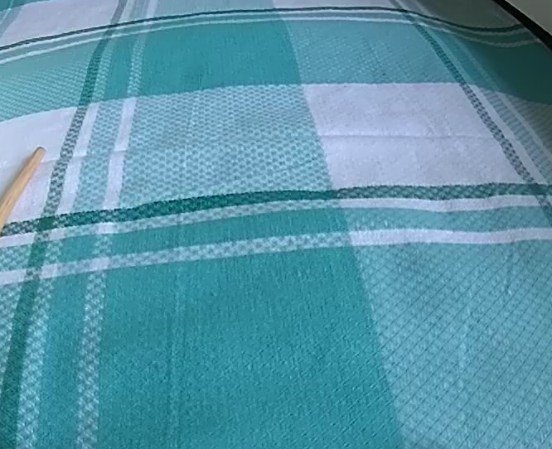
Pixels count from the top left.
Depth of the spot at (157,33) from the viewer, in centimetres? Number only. 26.8
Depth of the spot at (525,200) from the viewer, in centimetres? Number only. 17.5
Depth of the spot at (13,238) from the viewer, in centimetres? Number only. 15.5
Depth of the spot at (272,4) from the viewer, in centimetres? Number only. 30.0
